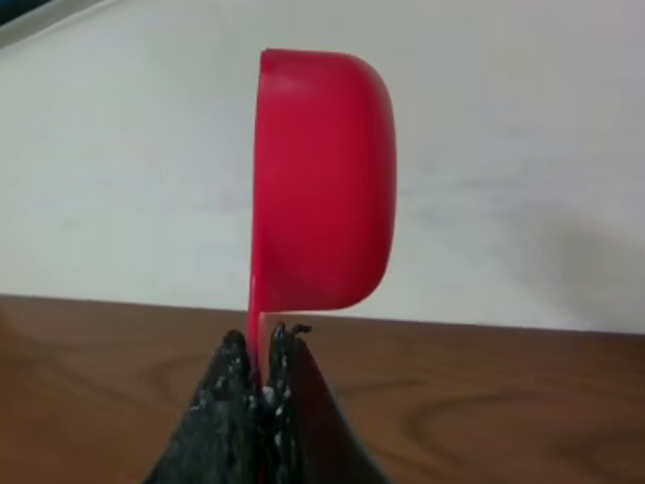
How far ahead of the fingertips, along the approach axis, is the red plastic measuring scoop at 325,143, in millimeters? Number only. 17
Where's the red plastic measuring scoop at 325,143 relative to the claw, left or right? right
